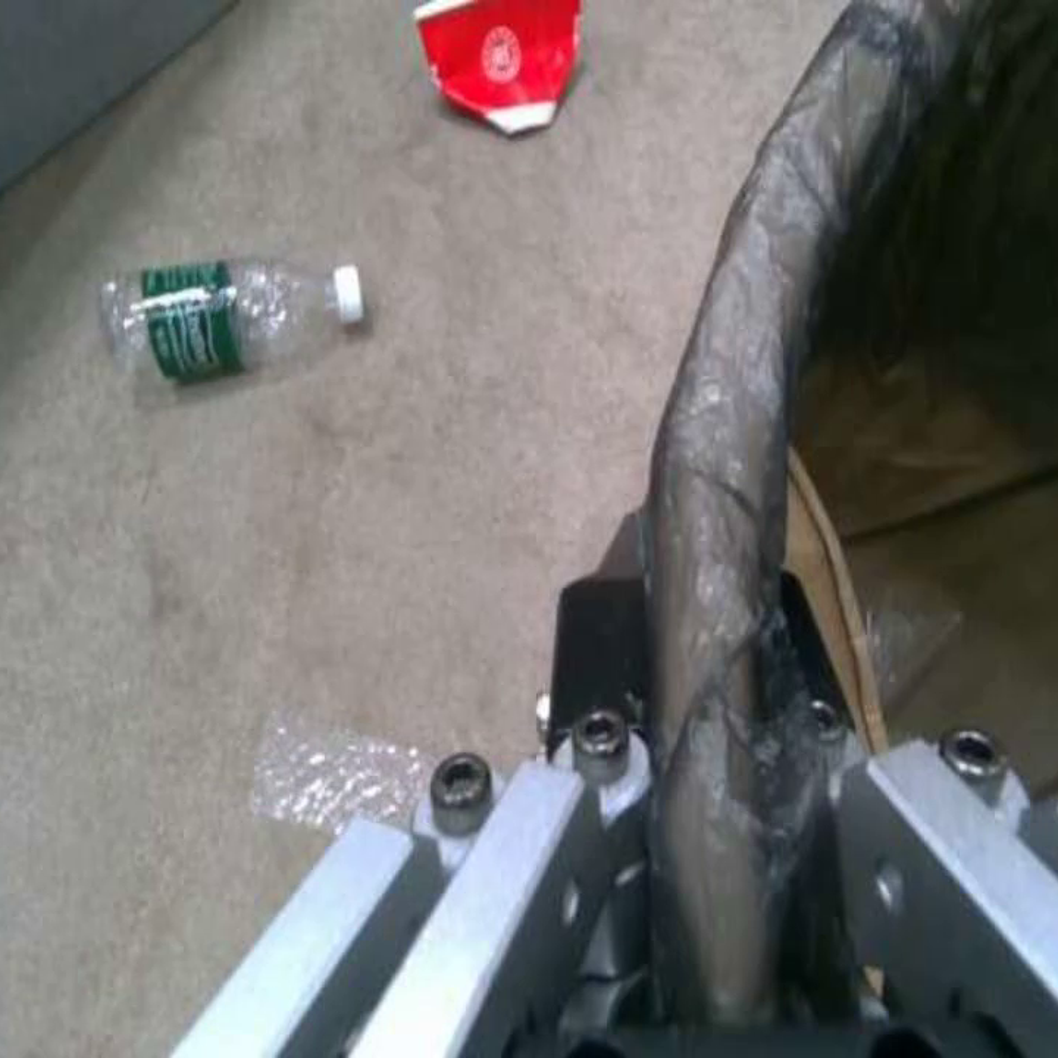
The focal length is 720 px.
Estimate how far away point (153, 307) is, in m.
0.50
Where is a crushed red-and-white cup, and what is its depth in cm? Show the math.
Pixel: (501, 56)
Edges: (431, 66), (572, 66)
Apparent size = 572 - 431 = 141 px
Physical size ≈ 13.7 cm
Depth = focal length × physical size / apparent size = 720 × 13.7 / 141 = 70.0 cm
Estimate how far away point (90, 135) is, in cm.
63.3
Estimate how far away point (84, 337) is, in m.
0.51
